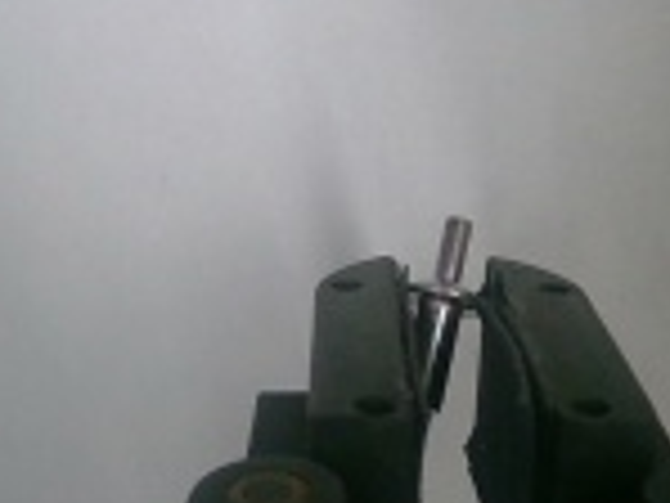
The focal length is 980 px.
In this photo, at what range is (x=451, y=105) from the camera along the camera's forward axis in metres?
0.130

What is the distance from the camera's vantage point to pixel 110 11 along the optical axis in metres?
0.128

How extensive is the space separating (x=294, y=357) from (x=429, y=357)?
0.129ft

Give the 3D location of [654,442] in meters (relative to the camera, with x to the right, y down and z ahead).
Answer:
(0.025, 0.015, 0.075)

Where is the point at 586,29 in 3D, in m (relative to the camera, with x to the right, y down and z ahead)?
(0.033, -0.029, 0.130)

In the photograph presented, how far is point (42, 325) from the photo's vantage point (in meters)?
0.131

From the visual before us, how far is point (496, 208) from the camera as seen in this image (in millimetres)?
131

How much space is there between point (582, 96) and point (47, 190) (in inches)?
2.82

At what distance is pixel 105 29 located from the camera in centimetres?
12.9

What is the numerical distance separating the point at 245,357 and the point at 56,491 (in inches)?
1.26

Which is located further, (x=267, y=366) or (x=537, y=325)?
(x=267, y=366)

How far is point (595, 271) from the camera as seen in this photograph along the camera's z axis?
13.2 centimetres

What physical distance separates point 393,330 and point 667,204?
0.059 metres

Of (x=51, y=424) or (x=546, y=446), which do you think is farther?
(x=51, y=424)

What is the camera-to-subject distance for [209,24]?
0.422ft

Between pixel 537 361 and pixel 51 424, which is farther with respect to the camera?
pixel 51 424

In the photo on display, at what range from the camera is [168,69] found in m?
0.129
